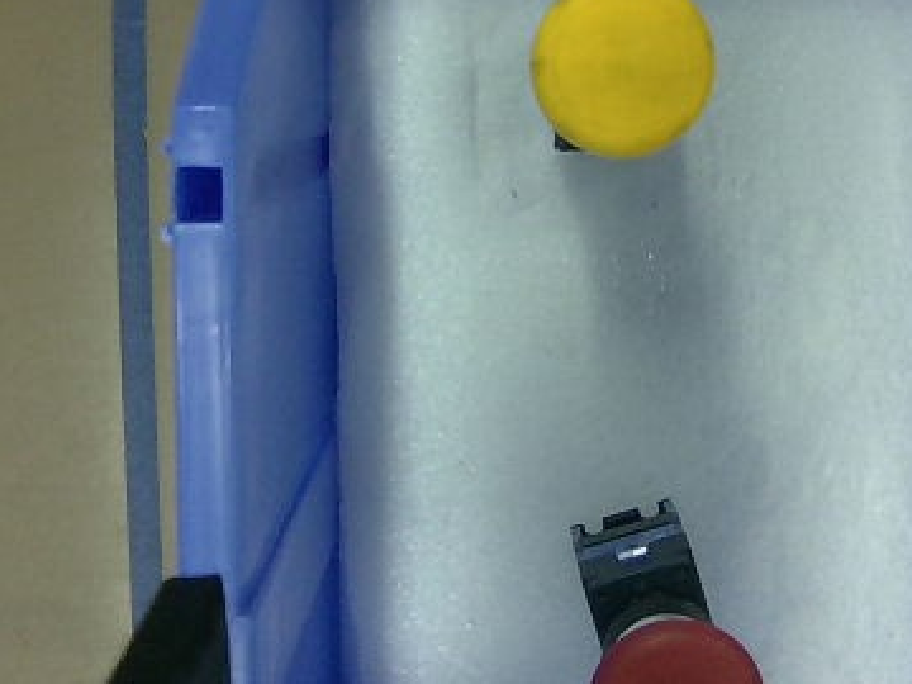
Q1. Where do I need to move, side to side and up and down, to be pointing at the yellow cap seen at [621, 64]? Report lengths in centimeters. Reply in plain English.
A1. 1.5 centimeters to the right and 7.2 centimeters up to line up with the yellow cap seen at [621, 64].

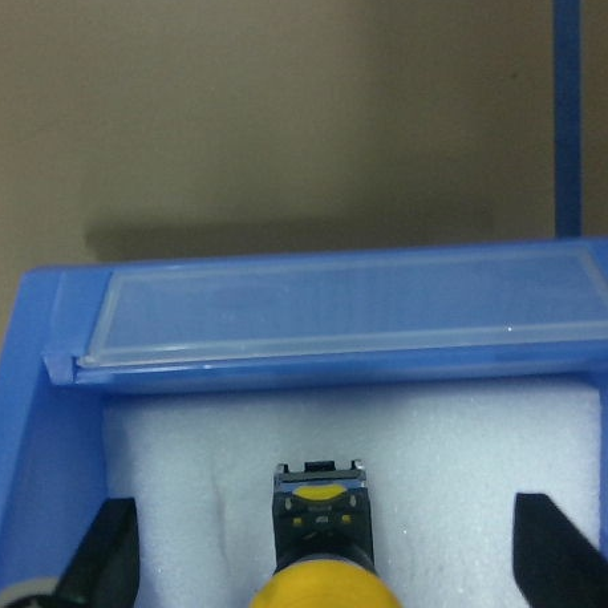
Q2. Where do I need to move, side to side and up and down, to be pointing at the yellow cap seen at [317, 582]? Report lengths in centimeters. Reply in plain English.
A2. 0.2 centimeters to the left and 0.4 centimeters down to line up with the yellow cap seen at [317, 582].

